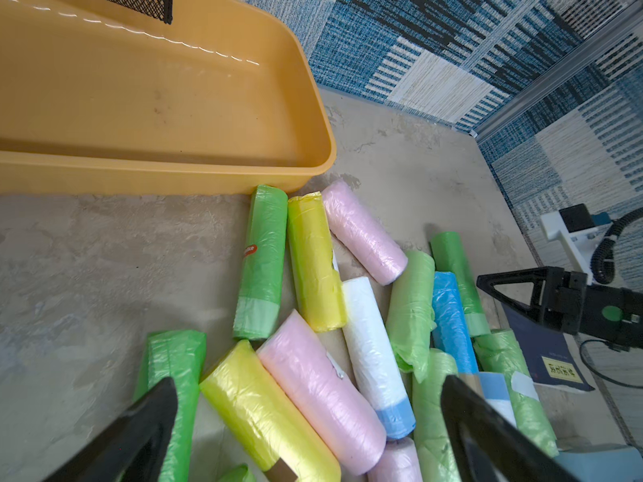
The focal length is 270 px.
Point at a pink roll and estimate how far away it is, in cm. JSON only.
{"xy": [308, 375], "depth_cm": 22.2}
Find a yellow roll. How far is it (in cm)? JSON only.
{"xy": [263, 419], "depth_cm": 19.7}
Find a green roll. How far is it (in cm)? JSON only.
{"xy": [448, 250], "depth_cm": 41.6}
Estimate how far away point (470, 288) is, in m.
0.396
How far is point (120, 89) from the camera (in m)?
0.293
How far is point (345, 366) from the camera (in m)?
0.285
